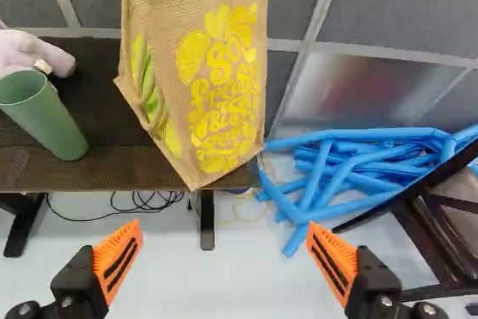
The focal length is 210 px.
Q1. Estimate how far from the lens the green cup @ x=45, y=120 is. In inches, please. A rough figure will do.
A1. 14 inches

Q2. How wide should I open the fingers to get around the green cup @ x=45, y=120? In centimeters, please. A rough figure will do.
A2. 8 centimeters

